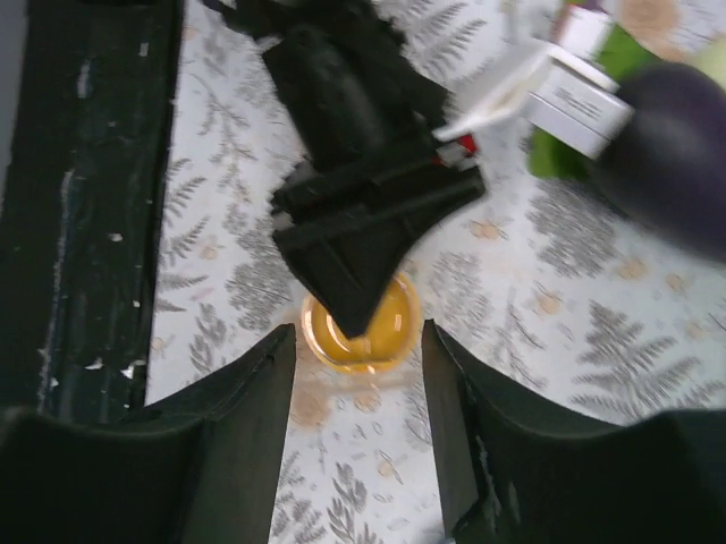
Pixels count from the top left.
Question: Given pixel (132, 132) and pixel (143, 481), return the one closer to the camera.
Answer: pixel (143, 481)

Question: Give me the range from the camera to pixel (455, 423). Give it in cm. Leave out the unit.
Answer: 9.5

Question: From where the camera stands, is pixel (111, 220) or pixel (168, 409) closer?
Answer: pixel (168, 409)

Question: Has pixel (144, 152) got more than 20 cm of space between it and the camera? (yes/no)
Answer: Yes.

Question: Tell me the distance from the camera to pixel (414, 155). Give it in cm. Leave out the unit.
Answer: 18.1

Question: Can you estimate how far pixel (414, 155) is from pixel (143, 481) in cm? Leave out the unit.
Answer: 15.6

